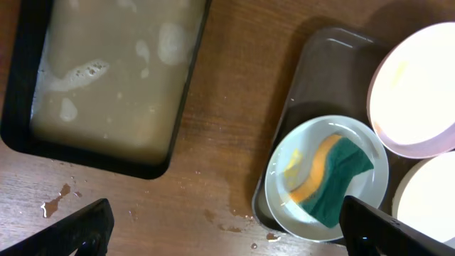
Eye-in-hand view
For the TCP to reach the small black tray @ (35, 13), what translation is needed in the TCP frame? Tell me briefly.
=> Go 0.21 m left, 0.07 m up and 0.21 m forward.
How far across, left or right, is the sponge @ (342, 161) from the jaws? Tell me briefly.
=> Estimate: 0.16 m right.
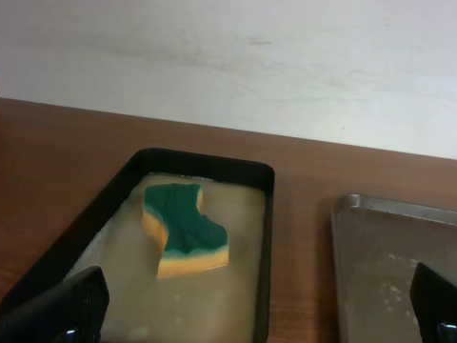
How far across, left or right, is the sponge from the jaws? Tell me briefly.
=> Estimate: 0.07 m left.
